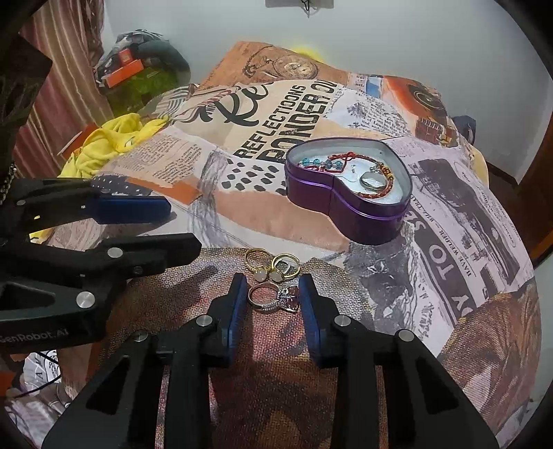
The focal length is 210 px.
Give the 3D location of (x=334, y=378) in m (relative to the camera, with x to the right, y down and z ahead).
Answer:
(0.033, 0.077, 0.086)

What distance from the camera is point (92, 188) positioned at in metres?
0.101

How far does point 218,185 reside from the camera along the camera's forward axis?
0.614ft

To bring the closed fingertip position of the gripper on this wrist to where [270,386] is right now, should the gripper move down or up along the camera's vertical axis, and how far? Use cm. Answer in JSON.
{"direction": "down", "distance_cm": 4.2}

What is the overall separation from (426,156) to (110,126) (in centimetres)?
75.7

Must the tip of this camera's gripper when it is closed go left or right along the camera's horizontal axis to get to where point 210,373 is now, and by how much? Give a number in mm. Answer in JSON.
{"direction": "left", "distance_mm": 32}

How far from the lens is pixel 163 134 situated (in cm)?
20.9

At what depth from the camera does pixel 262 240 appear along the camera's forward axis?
148 mm

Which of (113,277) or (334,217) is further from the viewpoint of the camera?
(334,217)

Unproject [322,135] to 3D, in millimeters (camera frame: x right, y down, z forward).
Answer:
(63, -110, 232)

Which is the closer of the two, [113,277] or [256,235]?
[113,277]

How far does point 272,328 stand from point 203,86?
2.061 ft

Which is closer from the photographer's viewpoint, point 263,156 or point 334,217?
point 334,217

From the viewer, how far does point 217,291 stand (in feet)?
0.401

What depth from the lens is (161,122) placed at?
522 mm

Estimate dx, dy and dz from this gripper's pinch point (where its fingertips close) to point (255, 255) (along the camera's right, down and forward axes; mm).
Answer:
(-11, -19, 12)

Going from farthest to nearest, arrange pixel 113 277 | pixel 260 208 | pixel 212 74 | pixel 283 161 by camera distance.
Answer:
pixel 212 74, pixel 283 161, pixel 260 208, pixel 113 277

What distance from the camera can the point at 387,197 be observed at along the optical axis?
13.2cm

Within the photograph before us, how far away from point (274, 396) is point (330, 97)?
374 mm

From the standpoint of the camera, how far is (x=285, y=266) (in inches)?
5.30

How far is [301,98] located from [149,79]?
149.2cm

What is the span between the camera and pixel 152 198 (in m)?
0.124

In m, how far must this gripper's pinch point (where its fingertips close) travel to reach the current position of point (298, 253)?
0.029

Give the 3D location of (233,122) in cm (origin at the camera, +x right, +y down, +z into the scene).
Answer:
(-5.0, -14.7, 26.6)

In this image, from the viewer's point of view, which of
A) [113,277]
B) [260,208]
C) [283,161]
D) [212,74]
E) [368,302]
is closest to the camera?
[113,277]

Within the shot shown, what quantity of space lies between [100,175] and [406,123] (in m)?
0.452

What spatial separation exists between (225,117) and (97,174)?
18.8cm
